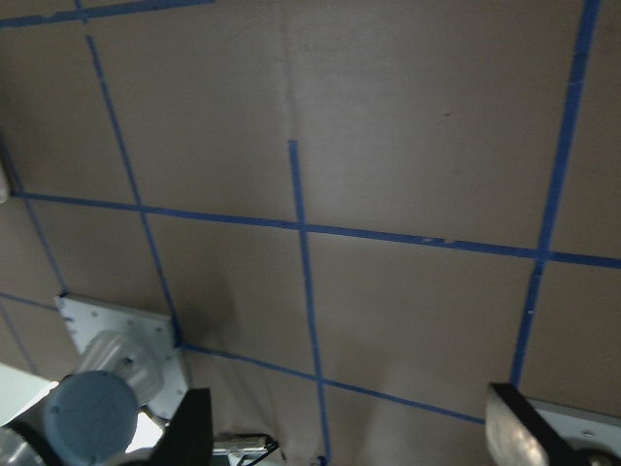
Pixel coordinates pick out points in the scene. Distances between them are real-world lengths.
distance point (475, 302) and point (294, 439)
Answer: 43.2 centimeters
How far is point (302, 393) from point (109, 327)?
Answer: 35.7 centimeters
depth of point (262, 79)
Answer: 44.3 centimeters
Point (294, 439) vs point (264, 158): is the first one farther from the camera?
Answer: yes
